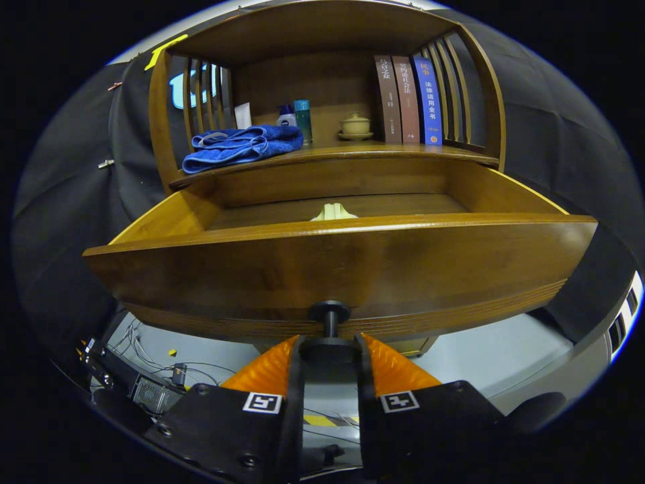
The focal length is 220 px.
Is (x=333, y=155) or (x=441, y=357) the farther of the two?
(x=441, y=357)

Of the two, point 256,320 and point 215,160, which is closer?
point 256,320

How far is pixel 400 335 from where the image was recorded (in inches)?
5.96

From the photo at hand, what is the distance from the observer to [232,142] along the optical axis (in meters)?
0.314

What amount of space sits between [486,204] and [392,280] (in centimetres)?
25.8

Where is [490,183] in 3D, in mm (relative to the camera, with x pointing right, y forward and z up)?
(240, 237, 101)

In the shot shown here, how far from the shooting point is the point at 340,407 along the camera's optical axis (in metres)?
0.312

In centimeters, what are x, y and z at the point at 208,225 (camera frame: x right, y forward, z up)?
(-21.6, 37.7, 3.7)

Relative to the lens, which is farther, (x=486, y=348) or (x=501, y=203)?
(x=486, y=348)

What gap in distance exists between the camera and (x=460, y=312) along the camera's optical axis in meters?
0.142

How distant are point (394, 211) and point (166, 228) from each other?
349 millimetres

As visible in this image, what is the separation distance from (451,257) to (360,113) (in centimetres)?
57.6

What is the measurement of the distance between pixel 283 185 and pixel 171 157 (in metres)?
0.219

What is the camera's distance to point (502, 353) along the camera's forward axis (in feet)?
1.029

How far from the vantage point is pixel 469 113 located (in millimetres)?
270

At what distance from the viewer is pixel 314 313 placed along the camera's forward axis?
0.142 meters

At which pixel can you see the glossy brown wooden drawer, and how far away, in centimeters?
(340, 259), 12.1 centimeters

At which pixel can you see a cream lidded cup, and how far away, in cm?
(356,125), 44.5 cm

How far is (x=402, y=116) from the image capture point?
373 mm

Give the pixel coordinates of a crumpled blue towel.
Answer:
[241,146]
